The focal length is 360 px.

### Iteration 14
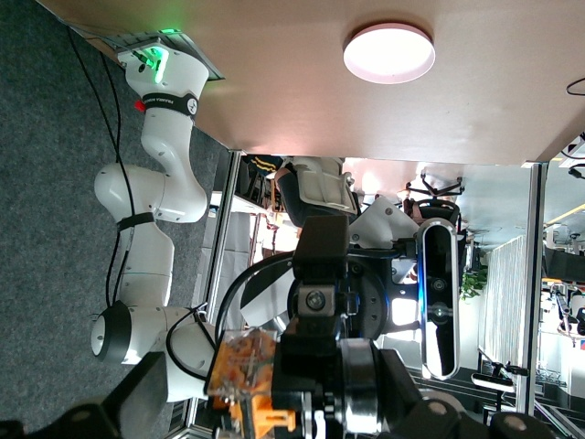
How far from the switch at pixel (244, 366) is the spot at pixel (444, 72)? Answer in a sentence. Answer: From the spot at pixel (444, 72) to the switch at pixel (244, 366) it is 84.2 centimetres.
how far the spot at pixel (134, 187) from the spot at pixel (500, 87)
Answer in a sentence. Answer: As the crow flies, the spot at pixel (134, 187) to the spot at pixel (500, 87) is 85.1 centimetres.
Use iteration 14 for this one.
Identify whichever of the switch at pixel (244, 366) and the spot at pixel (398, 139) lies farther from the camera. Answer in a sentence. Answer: Of the switch at pixel (244, 366) and the spot at pixel (398, 139), the more distant from the viewpoint is the spot at pixel (398, 139).
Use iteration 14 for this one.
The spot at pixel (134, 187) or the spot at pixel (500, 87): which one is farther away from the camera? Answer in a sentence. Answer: Looking at the spot at pixel (134, 187) and the spot at pixel (500, 87), the one further back is the spot at pixel (500, 87).

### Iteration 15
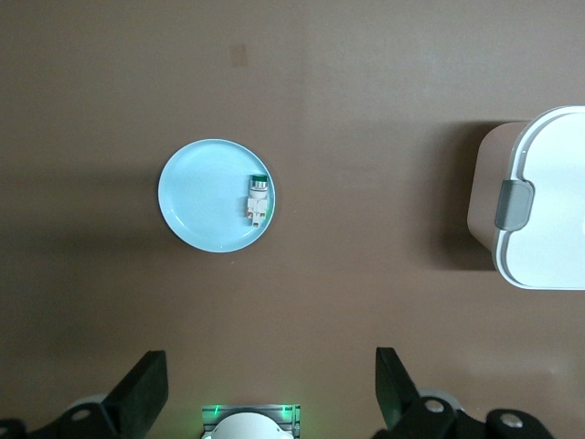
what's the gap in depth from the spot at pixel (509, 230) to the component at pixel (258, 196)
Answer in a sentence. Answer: The component at pixel (258, 196) is farther from the camera than the spot at pixel (509, 230) by 9.9 centimetres.
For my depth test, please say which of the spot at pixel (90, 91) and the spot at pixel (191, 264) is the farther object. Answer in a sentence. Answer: Looking at the spot at pixel (90, 91) and the spot at pixel (191, 264), the one further back is the spot at pixel (191, 264).

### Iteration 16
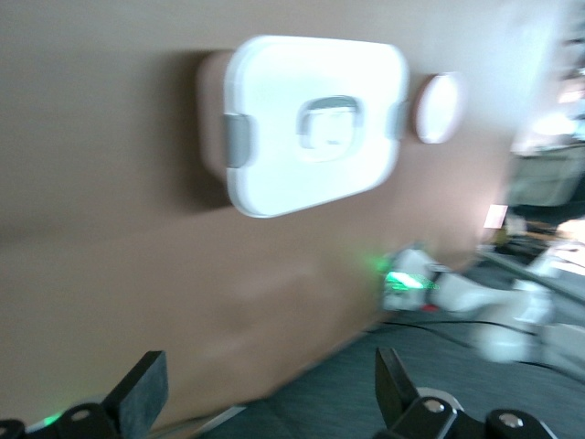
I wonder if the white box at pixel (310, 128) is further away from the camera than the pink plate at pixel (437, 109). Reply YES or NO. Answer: NO
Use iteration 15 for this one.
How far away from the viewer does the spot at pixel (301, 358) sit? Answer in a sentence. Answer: From the lens, the spot at pixel (301, 358) is about 67.6 centimetres away.
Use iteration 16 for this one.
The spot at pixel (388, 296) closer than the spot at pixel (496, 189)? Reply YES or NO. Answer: YES
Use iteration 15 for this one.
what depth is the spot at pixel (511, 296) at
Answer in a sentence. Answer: The camera depth at the spot at pixel (511, 296) is 65.1 centimetres.
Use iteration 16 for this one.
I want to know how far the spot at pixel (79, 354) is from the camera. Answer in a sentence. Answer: Along the camera's viewing axis, the spot at pixel (79, 354) is 57.6 centimetres out.
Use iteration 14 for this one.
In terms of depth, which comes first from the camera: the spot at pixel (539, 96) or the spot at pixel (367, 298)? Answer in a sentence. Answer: Comparing how far the spot at pixel (539, 96) and the spot at pixel (367, 298) are from the camera, the nearer is the spot at pixel (367, 298).
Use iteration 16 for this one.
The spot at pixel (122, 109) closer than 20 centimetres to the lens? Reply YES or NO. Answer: NO
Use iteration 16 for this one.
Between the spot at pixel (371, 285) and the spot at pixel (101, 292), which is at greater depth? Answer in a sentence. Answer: Of the two, the spot at pixel (371, 285) and the spot at pixel (101, 292), the farther is the spot at pixel (371, 285).
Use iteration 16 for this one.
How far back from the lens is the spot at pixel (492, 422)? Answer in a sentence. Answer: The distance between the camera and the spot at pixel (492, 422) comes out to 9.6 centimetres.
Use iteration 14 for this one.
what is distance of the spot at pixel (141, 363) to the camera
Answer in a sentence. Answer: The distance from the camera to the spot at pixel (141, 363) is 13.9 centimetres.
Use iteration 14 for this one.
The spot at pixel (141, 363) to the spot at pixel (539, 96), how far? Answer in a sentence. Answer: The spot at pixel (141, 363) and the spot at pixel (539, 96) are 102.0 centimetres apart.
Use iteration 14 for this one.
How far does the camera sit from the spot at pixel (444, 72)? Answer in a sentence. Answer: Along the camera's viewing axis, the spot at pixel (444, 72) is 79.6 centimetres out.
